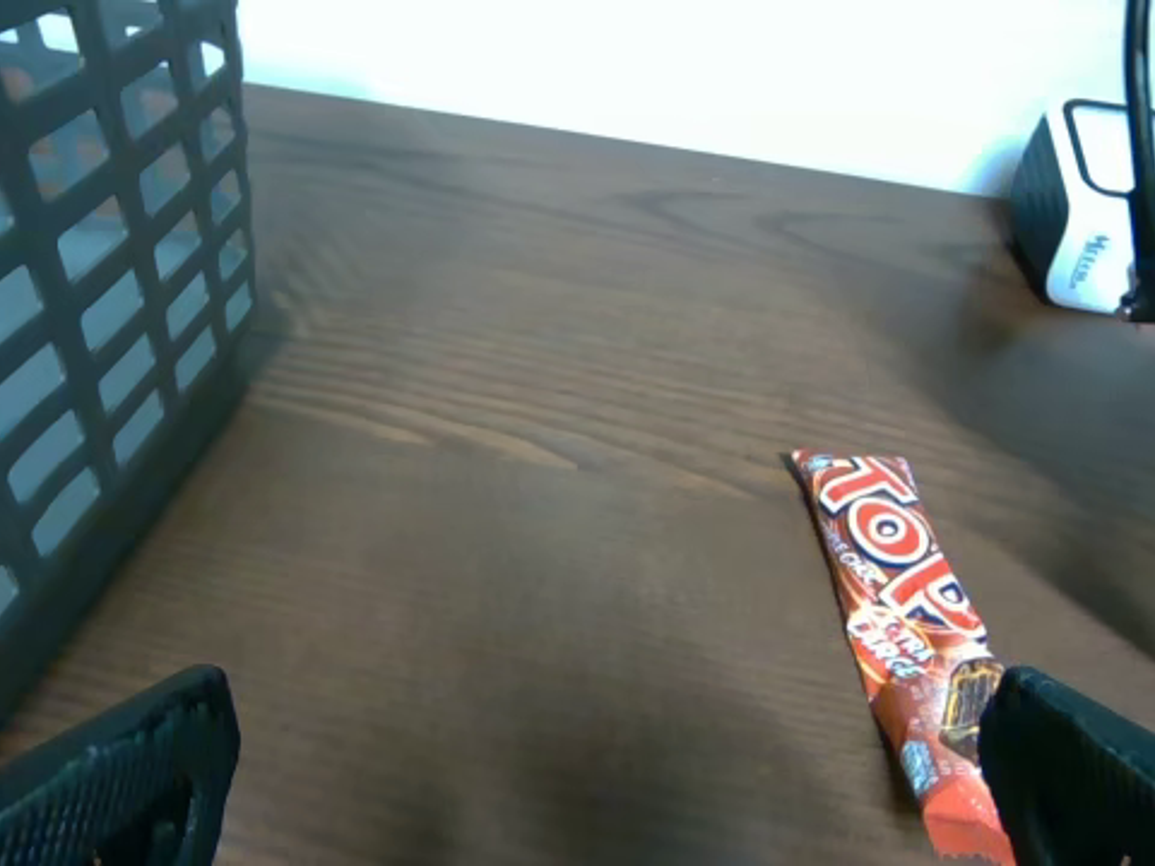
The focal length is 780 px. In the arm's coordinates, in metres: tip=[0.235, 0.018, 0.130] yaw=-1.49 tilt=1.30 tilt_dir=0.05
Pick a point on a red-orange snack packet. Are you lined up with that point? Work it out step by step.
Red-orange snack packet: pixel (930, 669)
Where the gripper would land if it went straight down: below the image
Offset right in the image ≈ 0.119 m
Offset up in the image ≈ 0.086 m
Image right, in the arm's axes = (cos(yaw), sin(yaw)) = (cos(-1.49), sin(-1.49)) = (0.081, -0.997)
Image up, in the arm's axes = (-sin(yaw), cos(yaw)) = (0.997, 0.081)
Move = offset right × image right + offset up × image up = 0.119 × (0.081, -0.997) + 0.086 × (0.997, 0.081) = (0.095, -0.112) m
Target = tip + move = (0.235, 0.018) + (0.095, -0.112) = (0.330, -0.094) m
Distance to move = √(0.095² + (-0.112)²) = 0.147 m
Lined up (within 0.02 m)? 0.147 ≥ 0.02, so no
